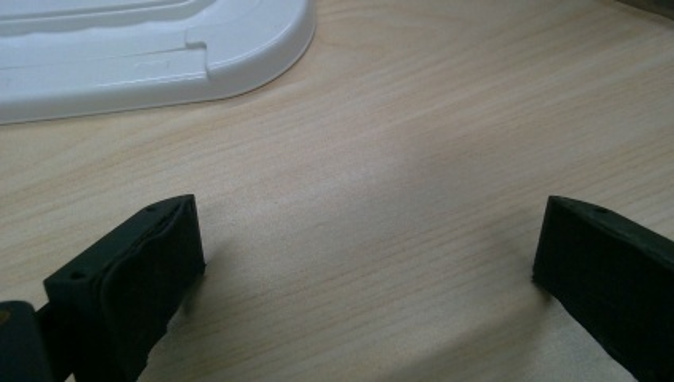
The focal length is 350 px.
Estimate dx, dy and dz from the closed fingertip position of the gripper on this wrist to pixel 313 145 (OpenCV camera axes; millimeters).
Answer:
(-18, -23, 5)

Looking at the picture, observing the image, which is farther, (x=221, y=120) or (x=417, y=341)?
(x=221, y=120)

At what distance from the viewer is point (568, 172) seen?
0.113 meters

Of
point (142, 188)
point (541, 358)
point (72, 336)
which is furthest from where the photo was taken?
point (142, 188)

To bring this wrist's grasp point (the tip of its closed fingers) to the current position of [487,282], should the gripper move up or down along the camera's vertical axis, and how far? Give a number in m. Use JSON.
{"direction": "down", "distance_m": 0.019}

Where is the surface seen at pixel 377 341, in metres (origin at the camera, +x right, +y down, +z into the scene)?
(0.011, 0.040, 0.092)

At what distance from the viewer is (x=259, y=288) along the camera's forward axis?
99mm

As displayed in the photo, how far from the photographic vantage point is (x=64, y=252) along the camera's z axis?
0.343 ft

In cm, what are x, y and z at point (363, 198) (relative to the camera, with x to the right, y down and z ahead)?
(0.8, 0.2, 11.0)

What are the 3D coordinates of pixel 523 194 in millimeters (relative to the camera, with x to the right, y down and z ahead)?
(60, 1, 110)

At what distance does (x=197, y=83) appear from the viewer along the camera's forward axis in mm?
122

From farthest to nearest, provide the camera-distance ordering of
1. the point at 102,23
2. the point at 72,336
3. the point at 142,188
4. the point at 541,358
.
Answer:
the point at 102,23
the point at 142,188
the point at 541,358
the point at 72,336

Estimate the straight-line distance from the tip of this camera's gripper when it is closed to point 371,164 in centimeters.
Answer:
1.6

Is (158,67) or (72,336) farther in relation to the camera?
(158,67)

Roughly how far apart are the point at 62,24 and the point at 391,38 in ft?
0.425

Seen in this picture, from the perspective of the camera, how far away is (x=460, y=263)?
0.332 ft

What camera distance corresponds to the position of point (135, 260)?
0.063m

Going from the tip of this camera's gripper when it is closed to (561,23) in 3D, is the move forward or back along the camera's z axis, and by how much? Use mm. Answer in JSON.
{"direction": "forward", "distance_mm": 29}

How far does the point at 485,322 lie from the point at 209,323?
7.6cm

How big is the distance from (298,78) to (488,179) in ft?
0.255

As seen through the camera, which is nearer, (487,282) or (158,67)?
(487,282)

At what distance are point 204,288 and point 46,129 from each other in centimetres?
8.7

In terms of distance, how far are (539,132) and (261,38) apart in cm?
10.4

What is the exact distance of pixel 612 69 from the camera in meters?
0.132

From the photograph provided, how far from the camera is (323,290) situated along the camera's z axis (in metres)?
0.098

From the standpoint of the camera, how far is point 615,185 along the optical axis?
0.111 meters

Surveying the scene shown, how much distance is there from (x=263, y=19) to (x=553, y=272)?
12.5 cm
